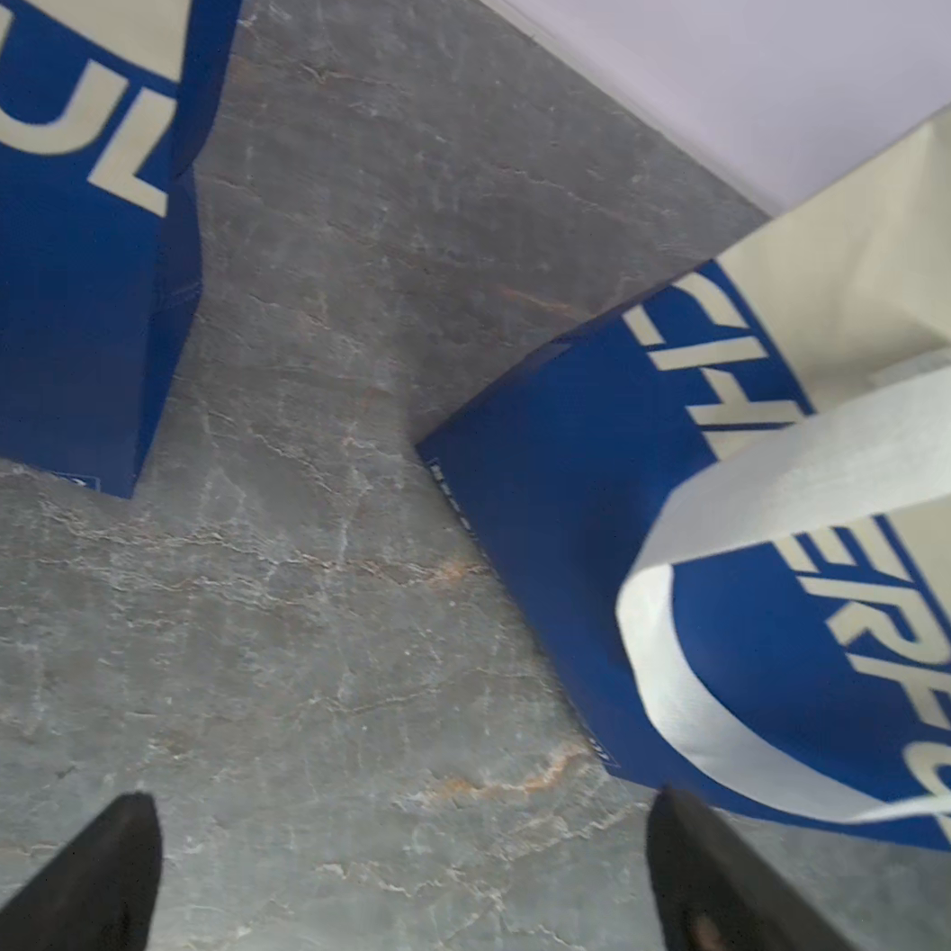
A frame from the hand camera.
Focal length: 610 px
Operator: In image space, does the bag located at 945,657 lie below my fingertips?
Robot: No.
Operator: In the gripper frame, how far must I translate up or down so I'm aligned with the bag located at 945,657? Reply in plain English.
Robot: It's 29 millimetres down.
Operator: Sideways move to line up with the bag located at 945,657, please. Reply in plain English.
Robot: 155 millimetres right, approximately.
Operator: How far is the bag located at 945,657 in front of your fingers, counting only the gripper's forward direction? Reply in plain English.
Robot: 69 millimetres ahead.
